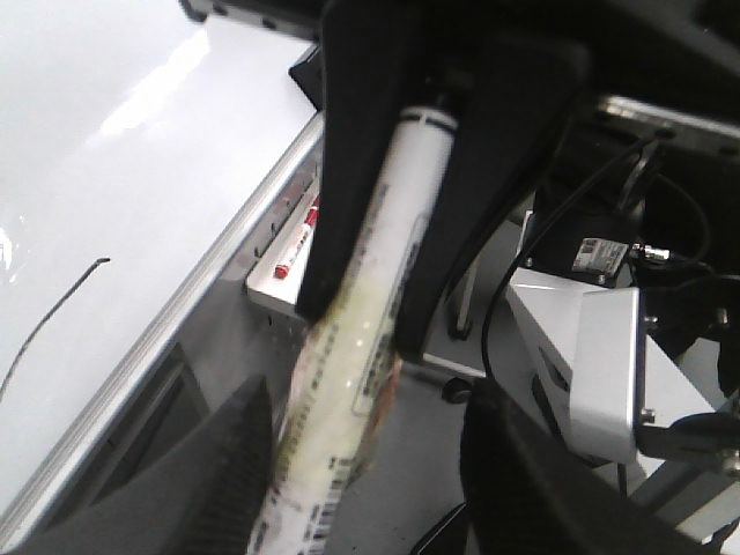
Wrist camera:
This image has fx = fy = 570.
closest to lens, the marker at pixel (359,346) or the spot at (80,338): the marker at pixel (359,346)
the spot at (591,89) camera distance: 0.117 meters
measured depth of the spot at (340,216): 0.112 meters
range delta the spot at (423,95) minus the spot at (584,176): -0.312 meters
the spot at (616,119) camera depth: 0.118 meters
